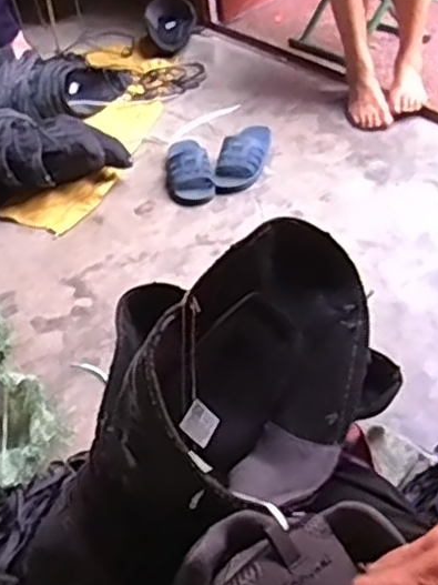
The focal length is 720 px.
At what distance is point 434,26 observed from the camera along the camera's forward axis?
211.3 centimetres

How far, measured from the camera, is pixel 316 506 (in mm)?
467

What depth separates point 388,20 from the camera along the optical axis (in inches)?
85.59

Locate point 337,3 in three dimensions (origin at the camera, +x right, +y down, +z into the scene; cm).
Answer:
(27.6, -68.3, 176.2)

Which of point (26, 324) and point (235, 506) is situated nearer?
point (235, 506)

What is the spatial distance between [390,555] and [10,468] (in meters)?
0.766

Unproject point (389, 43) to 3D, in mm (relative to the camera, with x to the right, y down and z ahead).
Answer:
(478, -705, 2122)

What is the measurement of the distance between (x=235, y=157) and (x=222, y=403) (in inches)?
46.62

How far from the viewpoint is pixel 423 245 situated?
141.5cm

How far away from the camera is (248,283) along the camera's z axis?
574 mm

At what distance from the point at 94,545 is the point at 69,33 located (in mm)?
2204

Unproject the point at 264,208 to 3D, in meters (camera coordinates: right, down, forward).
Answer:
(0.094, -0.181, 1.574)

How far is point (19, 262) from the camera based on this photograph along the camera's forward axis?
5.031 ft

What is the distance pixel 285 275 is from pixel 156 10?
194.3cm

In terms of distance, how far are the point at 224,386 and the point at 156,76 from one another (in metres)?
1.717

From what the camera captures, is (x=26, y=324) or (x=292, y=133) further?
(x=292, y=133)

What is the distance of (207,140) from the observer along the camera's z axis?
6.067 ft

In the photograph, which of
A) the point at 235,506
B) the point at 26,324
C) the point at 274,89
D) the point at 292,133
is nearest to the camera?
the point at 235,506

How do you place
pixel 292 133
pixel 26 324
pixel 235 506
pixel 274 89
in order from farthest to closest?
pixel 274 89 → pixel 292 133 → pixel 26 324 → pixel 235 506

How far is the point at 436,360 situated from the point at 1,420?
0.694m

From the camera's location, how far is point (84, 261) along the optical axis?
1.514 metres

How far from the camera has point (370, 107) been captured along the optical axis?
1758 mm
